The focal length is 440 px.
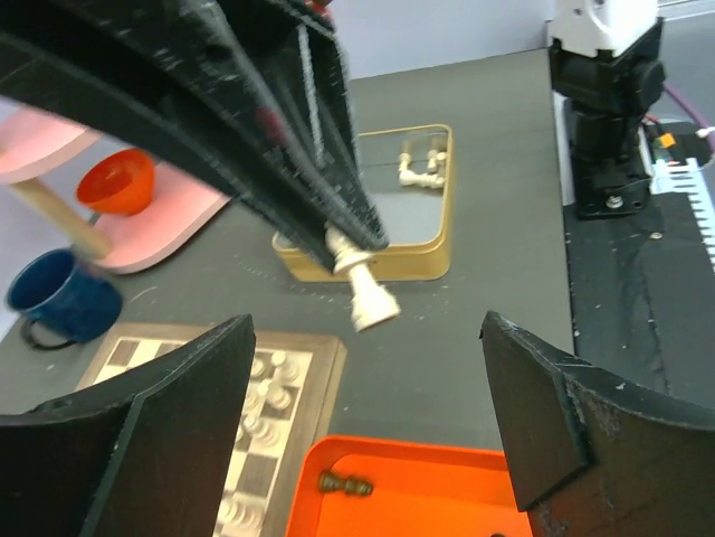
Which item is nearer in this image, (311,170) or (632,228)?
(311,170)

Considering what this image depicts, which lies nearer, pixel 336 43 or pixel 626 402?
pixel 626 402

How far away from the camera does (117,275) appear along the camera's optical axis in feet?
1.96

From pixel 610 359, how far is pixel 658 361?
34 mm

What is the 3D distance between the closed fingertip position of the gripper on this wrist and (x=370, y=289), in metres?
0.01

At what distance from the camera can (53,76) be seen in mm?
106

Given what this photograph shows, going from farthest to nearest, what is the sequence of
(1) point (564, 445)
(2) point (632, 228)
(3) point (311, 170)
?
(2) point (632, 228) → (3) point (311, 170) → (1) point (564, 445)

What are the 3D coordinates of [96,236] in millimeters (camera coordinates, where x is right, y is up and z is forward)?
(-350, 43, 568)

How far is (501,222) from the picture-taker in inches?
18.54

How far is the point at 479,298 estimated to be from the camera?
0.42 metres

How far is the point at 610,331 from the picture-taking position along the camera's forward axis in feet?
1.20

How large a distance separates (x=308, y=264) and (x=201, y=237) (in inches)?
8.28

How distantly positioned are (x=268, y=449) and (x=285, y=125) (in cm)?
31.0

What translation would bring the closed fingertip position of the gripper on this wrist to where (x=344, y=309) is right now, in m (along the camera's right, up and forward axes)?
(-0.020, -0.023, 0.310)

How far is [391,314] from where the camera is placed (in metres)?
0.15

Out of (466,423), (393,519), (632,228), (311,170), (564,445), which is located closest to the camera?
(564,445)

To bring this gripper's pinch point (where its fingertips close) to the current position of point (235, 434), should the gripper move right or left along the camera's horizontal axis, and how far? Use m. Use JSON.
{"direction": "left", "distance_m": 0.039}

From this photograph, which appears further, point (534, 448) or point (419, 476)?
point (419, 476)

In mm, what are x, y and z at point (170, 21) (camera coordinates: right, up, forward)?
(-45, 58, 102)

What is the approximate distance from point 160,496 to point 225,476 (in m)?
0.04

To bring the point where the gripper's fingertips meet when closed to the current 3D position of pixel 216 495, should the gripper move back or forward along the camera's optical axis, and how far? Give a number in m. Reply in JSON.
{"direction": "back", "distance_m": 0.037}

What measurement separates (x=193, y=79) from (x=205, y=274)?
1.526 ft

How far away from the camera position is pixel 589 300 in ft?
1.27

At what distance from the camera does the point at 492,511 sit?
312mm

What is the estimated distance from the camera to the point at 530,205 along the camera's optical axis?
47.3cm

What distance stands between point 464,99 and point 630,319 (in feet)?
1.28

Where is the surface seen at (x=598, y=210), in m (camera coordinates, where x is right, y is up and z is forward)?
(0.235, 0.058, 0.434)
